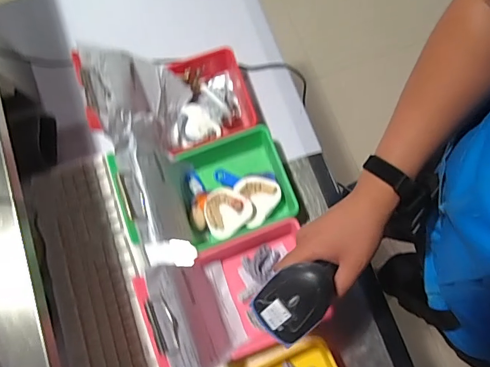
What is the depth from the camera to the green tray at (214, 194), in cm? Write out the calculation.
Edge pixels: (113, 192), (296, 193)
Actual size across the line of sight ≈ 29.6 cm
Size in the image = √((296 - 113)² + (193 - 192)²) = 183 px
Focal length ≈ 410 px
Distance = focal length × actual size / size in the image = 410 × 29.6 / 183 = 66.3 cm
